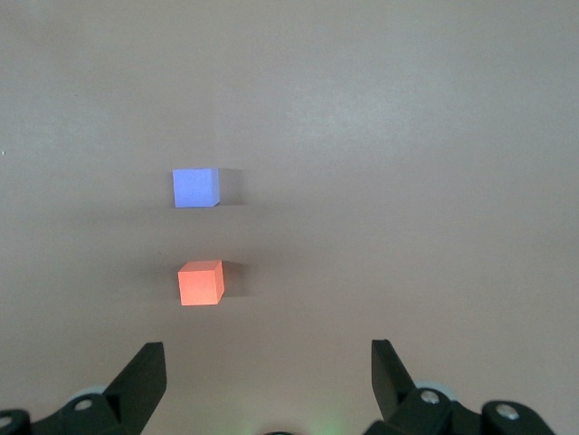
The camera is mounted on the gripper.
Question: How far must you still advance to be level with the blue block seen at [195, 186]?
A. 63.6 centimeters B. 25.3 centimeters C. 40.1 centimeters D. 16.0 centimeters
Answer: C. 40.1 centimeters

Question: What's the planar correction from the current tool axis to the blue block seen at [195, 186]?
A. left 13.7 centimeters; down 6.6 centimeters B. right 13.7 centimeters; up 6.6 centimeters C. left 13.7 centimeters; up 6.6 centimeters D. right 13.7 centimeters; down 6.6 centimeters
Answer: C. left 13.7 centimeters; up 6.6 centimeters

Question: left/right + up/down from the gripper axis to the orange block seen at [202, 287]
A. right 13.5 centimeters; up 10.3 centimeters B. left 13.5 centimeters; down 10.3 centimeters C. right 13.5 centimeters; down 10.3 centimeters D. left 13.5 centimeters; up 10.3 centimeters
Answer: B. left 13.5 centimeters; down 10.3 centimeters

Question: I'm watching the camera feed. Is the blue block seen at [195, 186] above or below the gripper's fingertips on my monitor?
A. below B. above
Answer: B. above

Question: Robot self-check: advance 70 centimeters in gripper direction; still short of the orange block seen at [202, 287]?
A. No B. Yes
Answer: A. No

